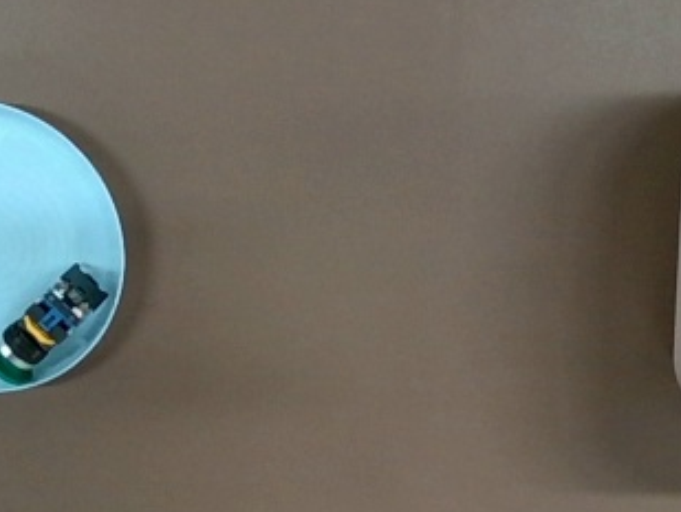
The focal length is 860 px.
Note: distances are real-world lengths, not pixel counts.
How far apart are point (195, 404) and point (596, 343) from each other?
10.32 inches

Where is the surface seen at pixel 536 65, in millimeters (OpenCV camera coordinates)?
(115, -112, 512)

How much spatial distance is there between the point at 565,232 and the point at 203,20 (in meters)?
0.254

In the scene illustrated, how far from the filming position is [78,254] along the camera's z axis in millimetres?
537

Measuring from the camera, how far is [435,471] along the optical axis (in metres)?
0.566

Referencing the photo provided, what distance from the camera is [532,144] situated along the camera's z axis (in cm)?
52.1

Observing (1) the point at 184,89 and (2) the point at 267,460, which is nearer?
(1) the point at 184,89

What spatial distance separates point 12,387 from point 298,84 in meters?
0.263

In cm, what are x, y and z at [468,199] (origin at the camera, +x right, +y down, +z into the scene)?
(7.8, -3.4, 52.9)

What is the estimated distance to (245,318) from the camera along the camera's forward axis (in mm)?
547

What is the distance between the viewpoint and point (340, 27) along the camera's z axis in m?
0.509

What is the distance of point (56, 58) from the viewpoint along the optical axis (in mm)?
517

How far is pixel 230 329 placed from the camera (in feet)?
1.802

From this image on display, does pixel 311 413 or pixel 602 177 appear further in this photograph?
pixel 311 413

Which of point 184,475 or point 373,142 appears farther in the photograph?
point 184,475

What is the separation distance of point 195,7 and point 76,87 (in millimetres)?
88

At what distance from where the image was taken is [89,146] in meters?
0.527

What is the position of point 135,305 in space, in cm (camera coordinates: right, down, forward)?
(-13.3, 3.2, 54.7)

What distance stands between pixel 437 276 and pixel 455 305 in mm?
22

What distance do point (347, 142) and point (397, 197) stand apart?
0.151 feet

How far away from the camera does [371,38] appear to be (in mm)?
510
